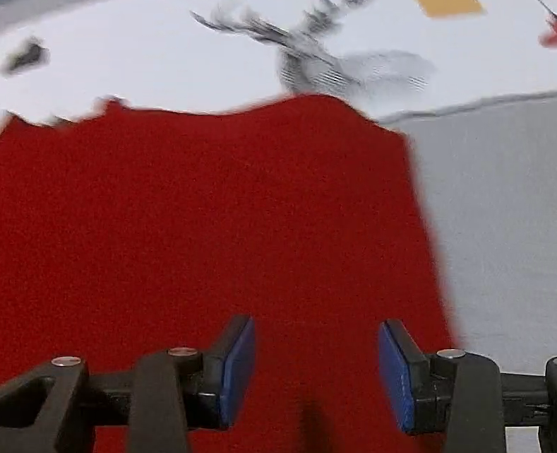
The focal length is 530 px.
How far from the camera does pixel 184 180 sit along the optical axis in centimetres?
33.5

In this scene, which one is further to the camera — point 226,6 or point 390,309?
point 226,6

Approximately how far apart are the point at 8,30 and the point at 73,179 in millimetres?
372

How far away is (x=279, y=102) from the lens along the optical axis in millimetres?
371

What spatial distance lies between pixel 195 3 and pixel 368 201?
337mm

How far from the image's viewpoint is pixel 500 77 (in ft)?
1.260

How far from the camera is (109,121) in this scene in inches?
14.83

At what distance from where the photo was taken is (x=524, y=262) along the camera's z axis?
0.283 meters

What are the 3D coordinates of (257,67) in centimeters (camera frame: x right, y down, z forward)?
(-1.9, -13.4, 43.2)

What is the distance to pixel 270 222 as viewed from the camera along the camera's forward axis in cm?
31.1

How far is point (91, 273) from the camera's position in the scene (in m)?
0.297

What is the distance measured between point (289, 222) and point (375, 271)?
0.195ft

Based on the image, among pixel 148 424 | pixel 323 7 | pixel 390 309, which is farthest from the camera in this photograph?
pixel 323 7

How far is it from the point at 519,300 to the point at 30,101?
0.449m

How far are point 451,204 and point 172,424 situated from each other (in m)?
0.276

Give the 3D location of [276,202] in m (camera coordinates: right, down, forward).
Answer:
(-0.001, -0.014, 0.319)

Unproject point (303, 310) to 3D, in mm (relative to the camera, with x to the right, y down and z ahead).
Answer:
(13, 44, 273)

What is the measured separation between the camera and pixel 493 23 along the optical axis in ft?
1.412

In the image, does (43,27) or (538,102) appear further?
(43,27)

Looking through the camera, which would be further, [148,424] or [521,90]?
[521,90]

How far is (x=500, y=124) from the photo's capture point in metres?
0.353

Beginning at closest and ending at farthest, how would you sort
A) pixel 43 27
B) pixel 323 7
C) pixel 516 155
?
pixel 516 155 < pixel 323 7 < pixel 43 27

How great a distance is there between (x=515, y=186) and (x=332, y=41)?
212 mm
